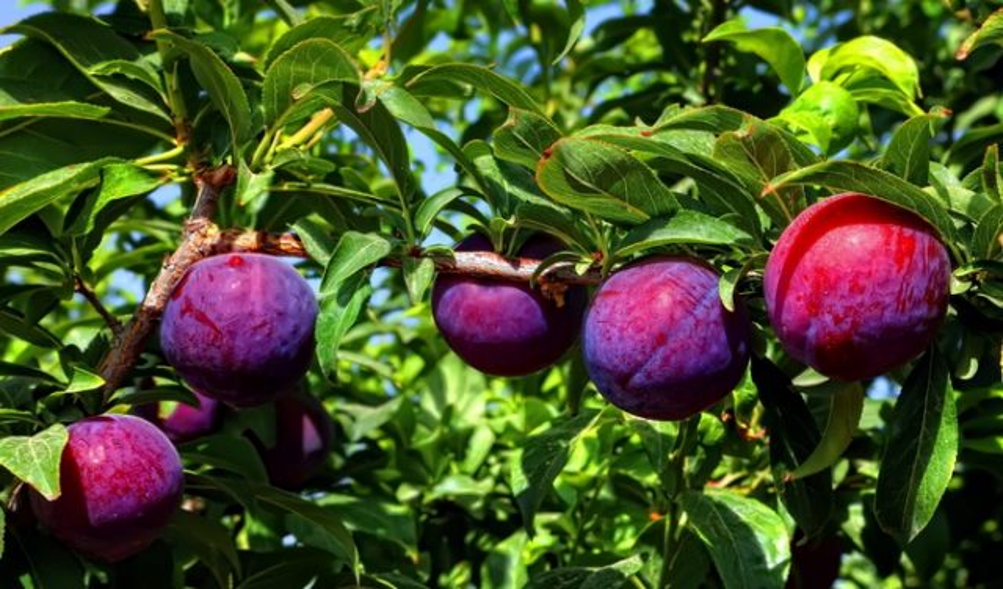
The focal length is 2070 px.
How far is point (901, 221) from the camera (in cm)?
67.7
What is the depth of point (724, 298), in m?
0.69
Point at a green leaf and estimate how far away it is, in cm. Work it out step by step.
Location: (917, 450)
Edge pixels: (900, 541), (936, 350)
Size in the image = √((936 - 900)² + (541 - 350)²) = 194 px
Real size ≈ 6.7 cm
Depth = focal length · real size / size in the image = 2070 · 6.7 / 194 = 71.5 cm
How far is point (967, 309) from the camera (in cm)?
71.1
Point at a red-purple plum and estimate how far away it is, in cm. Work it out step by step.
Location: (856, 287)
Edge pixels: (778, 336), (936, 237)
Size in the image = √((936 - 778)² + (336 - 237)²) = 186 px
Real size ≈ 6.0 cm
Depth = focal length · real size / size in the image = 2070 · 6.0 / 186 = 66.8 cm
